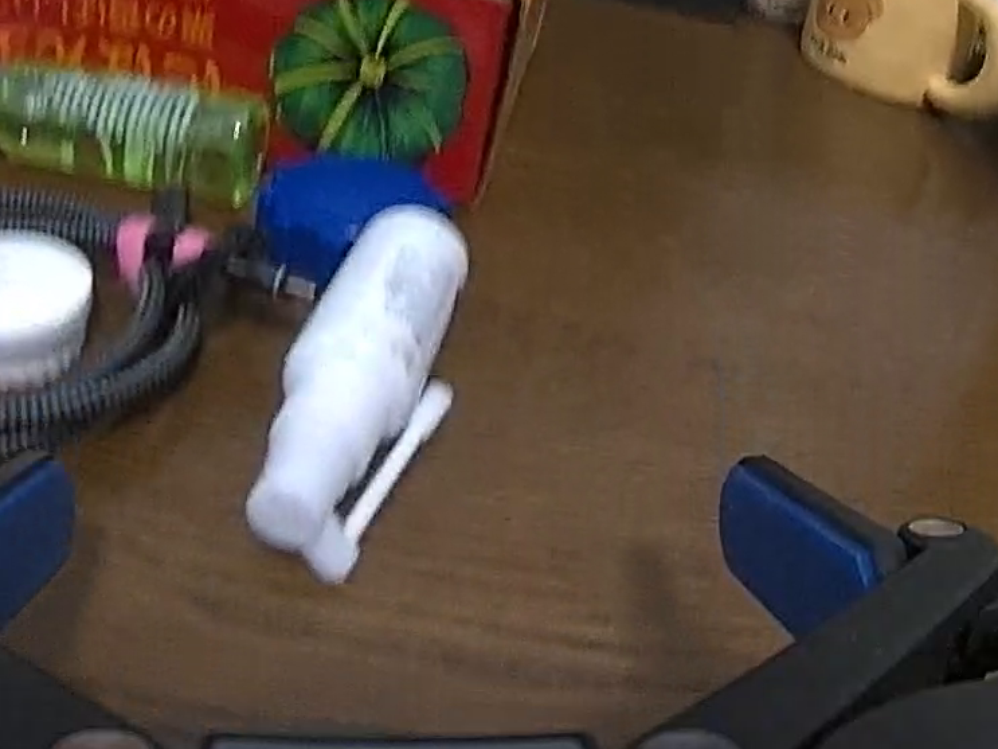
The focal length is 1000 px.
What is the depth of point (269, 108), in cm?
30.3
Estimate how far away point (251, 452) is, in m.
0.207
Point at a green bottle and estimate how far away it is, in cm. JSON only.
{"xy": [130, 125], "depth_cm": 28.1}
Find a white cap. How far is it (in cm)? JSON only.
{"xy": [6, 307], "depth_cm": 21.2}
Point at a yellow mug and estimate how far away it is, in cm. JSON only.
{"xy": [910, 31], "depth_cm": 45.9}
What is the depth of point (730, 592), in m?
0.186
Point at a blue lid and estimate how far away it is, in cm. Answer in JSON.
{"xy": [332, 206], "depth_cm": 26.8}
